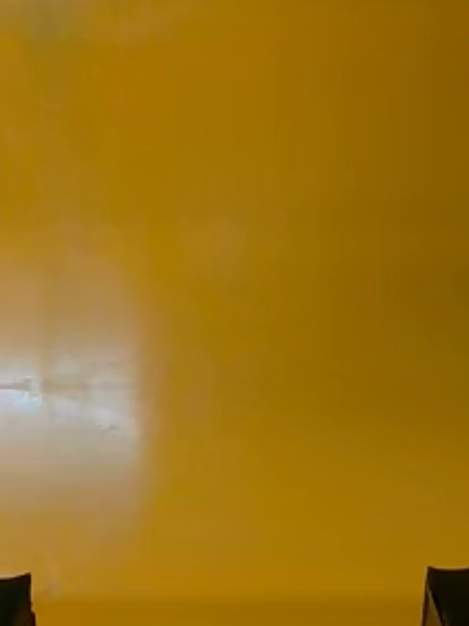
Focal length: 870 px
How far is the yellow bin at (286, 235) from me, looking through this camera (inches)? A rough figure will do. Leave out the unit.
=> 10
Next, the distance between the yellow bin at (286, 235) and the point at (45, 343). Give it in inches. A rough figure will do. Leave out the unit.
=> 3
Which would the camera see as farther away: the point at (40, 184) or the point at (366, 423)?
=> point at (366, 423)
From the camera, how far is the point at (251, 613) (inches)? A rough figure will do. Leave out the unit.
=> 13
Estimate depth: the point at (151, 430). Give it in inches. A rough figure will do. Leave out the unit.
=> 11
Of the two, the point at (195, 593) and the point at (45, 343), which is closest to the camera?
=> point at (45, 343)
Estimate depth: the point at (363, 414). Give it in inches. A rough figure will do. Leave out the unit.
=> 11
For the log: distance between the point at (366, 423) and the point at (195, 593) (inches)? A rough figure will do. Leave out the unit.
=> 4
